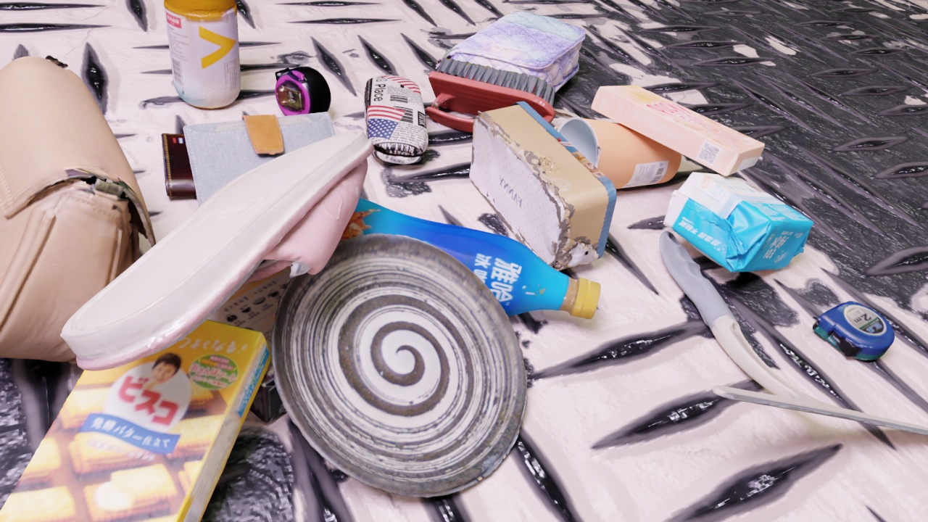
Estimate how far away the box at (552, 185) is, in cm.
61.7
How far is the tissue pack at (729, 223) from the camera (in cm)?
62.0
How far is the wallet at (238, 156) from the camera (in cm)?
58.2
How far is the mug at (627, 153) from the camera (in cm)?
70.0
